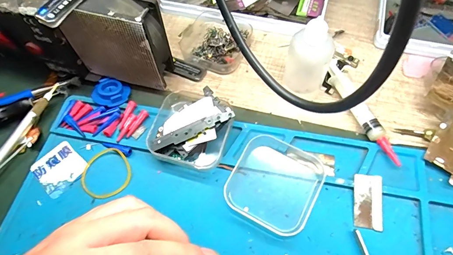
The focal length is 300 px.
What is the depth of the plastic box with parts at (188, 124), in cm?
25.2
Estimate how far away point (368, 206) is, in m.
0.223
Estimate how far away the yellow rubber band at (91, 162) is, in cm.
25.0
